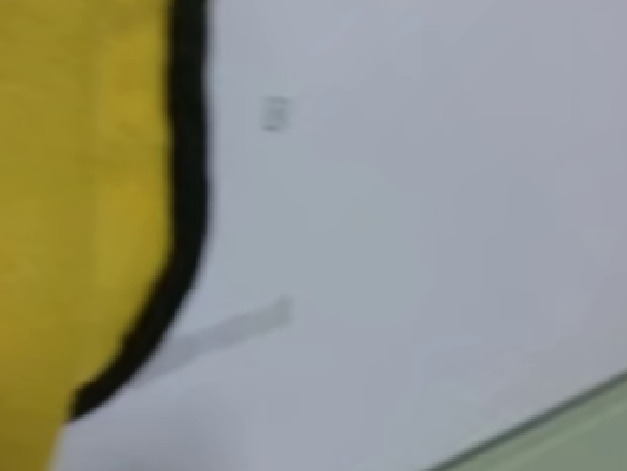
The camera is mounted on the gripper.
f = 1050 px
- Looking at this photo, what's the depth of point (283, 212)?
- Roughly 0.227 m
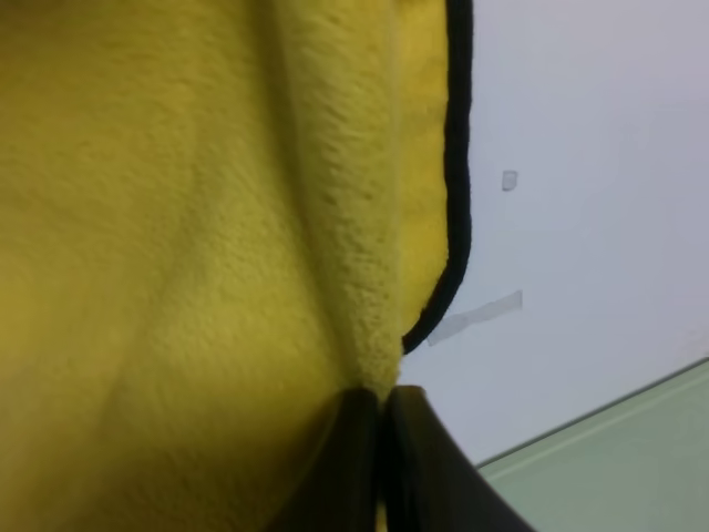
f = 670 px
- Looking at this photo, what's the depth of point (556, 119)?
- Roughly 0.237 m
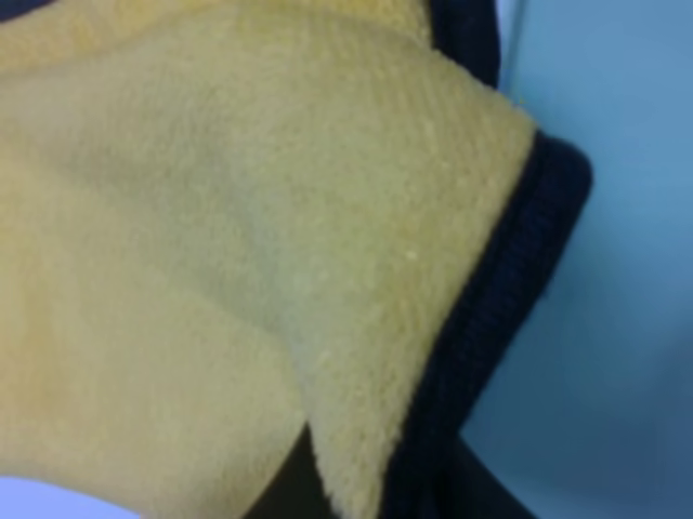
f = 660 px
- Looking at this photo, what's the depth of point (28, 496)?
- Roughly 0.231 m
